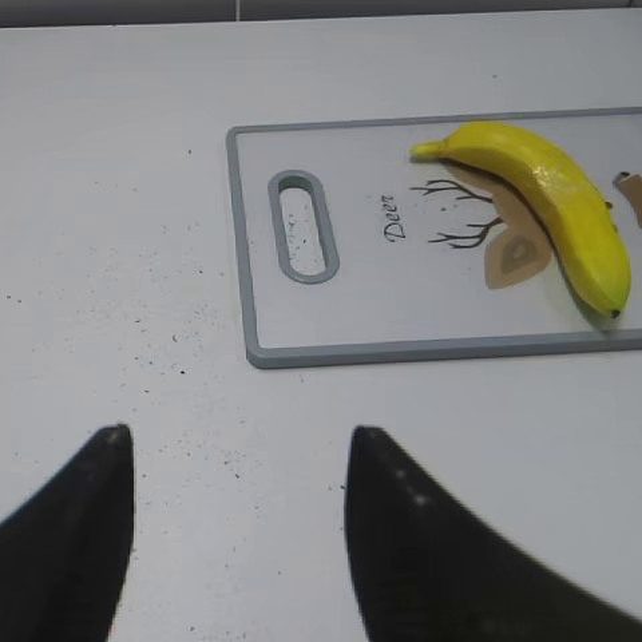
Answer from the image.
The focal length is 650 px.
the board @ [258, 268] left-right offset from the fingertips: Right by 1.5 centimetres
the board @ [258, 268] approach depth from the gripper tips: 30.7 centimetres
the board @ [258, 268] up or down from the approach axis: Down
